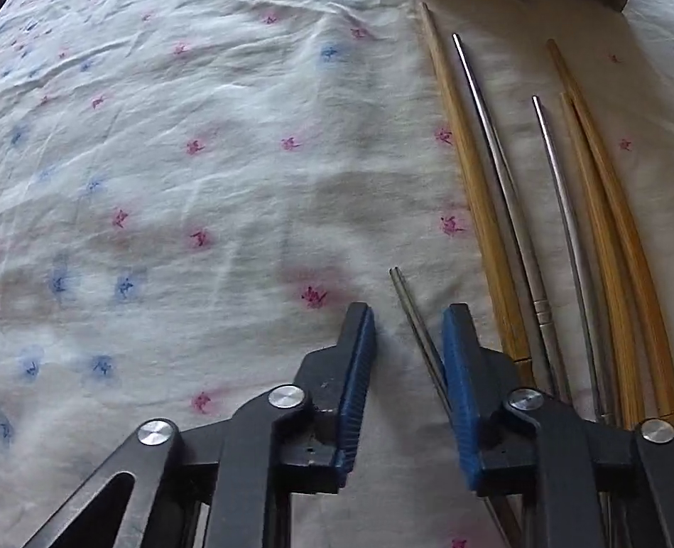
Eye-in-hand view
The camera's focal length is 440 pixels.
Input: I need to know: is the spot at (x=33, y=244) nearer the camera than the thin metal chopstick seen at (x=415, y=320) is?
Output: No
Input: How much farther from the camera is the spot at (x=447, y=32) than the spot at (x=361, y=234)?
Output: Roughly 3.1 cm
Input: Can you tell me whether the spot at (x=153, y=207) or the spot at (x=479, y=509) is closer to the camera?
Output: The spot at (x=479, y=509)
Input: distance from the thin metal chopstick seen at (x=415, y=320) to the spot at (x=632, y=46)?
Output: Roughly 18.1 cm
